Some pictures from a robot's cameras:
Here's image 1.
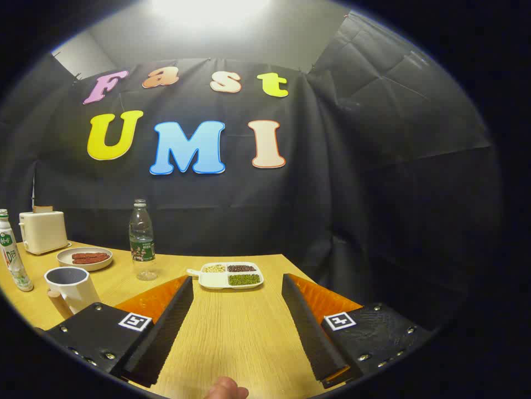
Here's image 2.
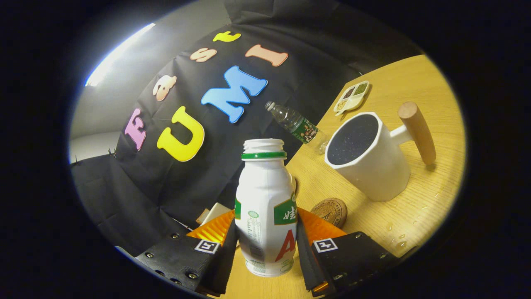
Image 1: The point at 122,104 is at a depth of 60.9 centimetres.
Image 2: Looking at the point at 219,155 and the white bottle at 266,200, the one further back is the point at 219,155.
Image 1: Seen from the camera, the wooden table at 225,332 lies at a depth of 18.8 centimetres.
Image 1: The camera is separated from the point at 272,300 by 29.0 centimetres.
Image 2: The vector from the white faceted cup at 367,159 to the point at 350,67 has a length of 111.5 centimetres.
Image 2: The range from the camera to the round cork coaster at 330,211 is 18.2 centimetres.
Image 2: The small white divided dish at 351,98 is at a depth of 39.0 centimetres.
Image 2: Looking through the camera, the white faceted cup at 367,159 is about 8.5 centimetres away.
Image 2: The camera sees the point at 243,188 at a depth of 10.4 centimetres.
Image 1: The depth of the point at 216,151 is 78.1 centimetres.
